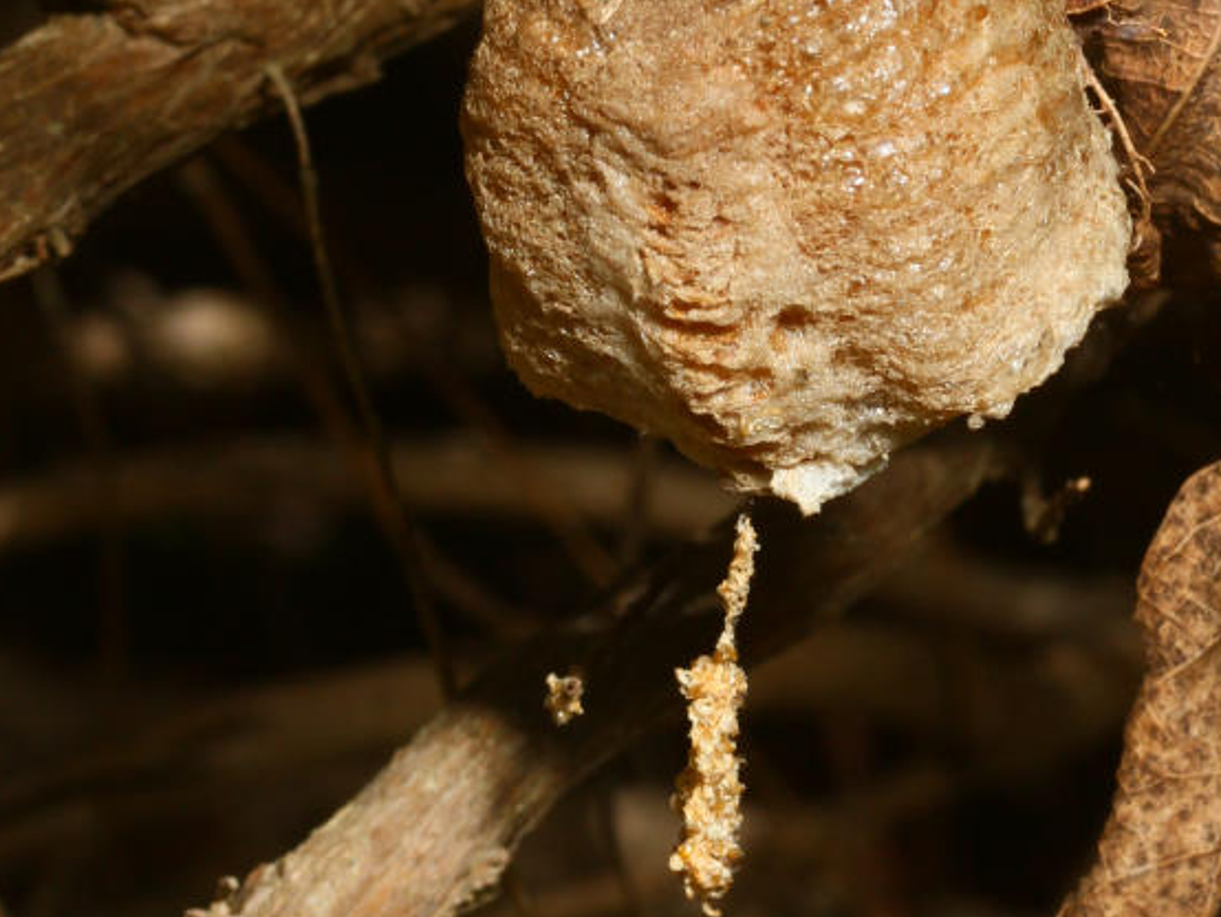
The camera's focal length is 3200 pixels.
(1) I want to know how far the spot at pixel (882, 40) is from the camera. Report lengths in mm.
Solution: Around 98 mm.
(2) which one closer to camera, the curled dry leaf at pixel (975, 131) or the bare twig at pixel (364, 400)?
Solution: The curled dry leaf.
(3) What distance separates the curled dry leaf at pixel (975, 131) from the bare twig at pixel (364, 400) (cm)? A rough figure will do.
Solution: Around 4 cm.
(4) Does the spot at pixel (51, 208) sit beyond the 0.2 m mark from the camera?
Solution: No.
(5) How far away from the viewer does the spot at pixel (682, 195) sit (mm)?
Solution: Around 99 mm.
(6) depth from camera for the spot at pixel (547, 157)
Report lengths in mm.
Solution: Around 101 mm.
